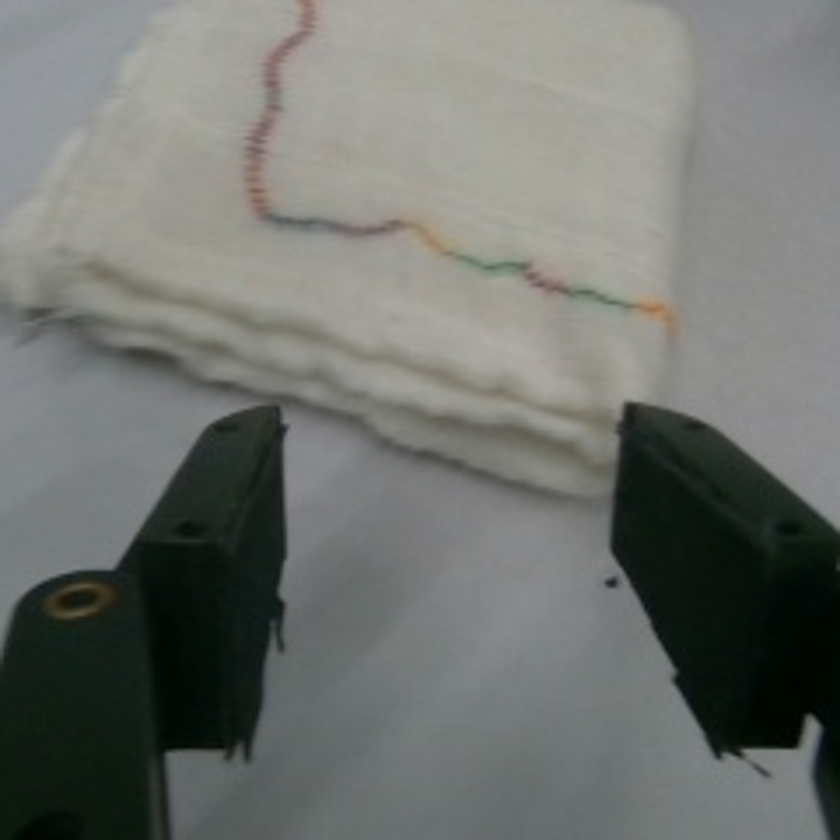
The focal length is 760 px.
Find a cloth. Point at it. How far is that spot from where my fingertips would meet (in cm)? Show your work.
Where the fingertips would meet: at (436, 470), depth ~ 11.4 cm
Cloth: at (348, 215), depth ~ 15.9 cm
Forward = object depth - fingertip depth = 15.9 - 11.4 = 4.5 cm
Right of the fingertips ~ -1.5 cm
Down from the fingertips ~ -5.0 cm
Straight-line distance = sqrt(forward**2 + right**2 + down**2) = sqrt(4.5**2 + (-1.5)**2 + (-5.0)**2) = 6.9 cm
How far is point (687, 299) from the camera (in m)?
0.178
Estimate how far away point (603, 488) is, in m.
0.149
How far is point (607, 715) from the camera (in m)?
0.131
